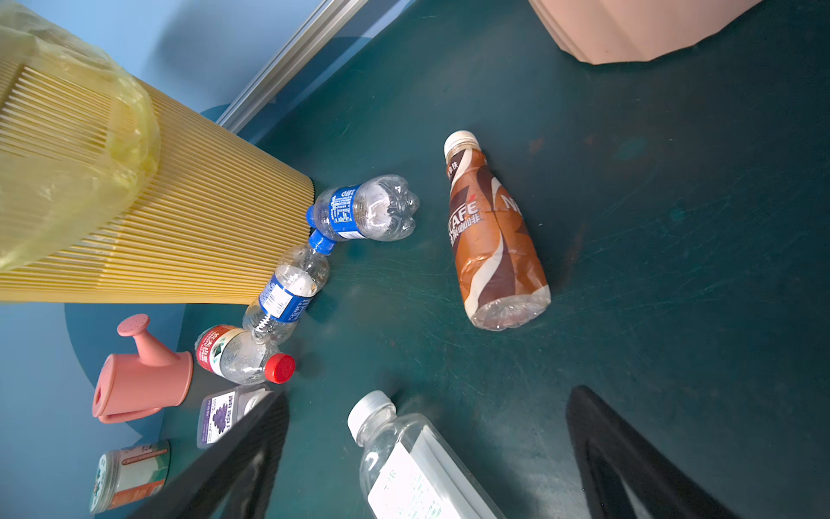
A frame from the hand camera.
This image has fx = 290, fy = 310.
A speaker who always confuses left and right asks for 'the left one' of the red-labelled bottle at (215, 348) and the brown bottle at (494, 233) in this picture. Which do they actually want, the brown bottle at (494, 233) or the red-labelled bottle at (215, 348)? the brown bottle
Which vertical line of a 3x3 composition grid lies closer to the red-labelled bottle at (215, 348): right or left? left
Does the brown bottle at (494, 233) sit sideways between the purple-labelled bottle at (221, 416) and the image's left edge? no
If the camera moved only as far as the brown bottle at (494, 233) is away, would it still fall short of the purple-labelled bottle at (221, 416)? yes
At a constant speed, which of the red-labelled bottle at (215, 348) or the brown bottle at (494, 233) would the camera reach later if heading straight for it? the red-labelled bottle
